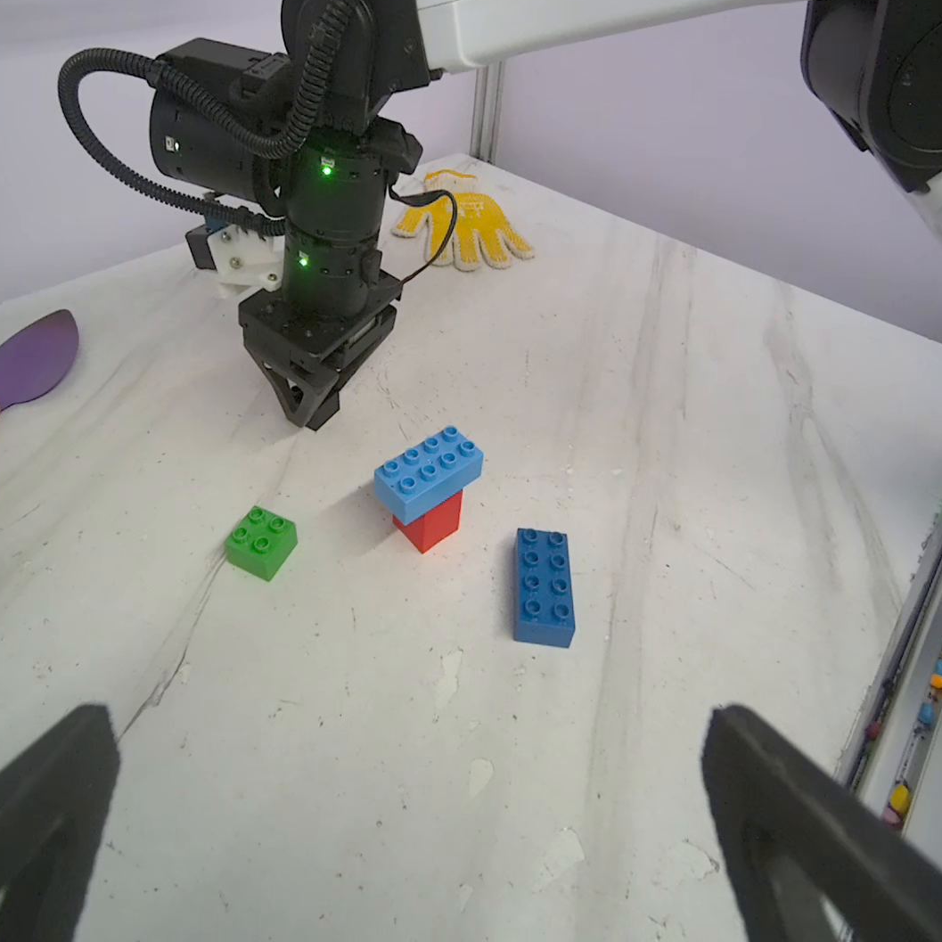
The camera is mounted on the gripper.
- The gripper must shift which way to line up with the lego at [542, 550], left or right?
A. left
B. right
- B. right
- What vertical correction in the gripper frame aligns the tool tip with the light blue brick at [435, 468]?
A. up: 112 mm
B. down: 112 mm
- B. down: 112 mm
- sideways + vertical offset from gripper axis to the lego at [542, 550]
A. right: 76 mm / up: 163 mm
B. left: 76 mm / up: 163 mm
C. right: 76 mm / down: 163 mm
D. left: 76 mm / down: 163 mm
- C. right: 76 mm / down: 163 mm
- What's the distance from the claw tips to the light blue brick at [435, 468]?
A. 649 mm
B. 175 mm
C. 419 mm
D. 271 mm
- D. 271 mm
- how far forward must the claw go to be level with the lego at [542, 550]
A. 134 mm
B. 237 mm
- B. 237 mm
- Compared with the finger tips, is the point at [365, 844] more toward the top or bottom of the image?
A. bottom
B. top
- A. bottom
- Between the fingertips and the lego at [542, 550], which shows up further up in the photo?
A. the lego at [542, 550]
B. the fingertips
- A. the lego at [542, 550]
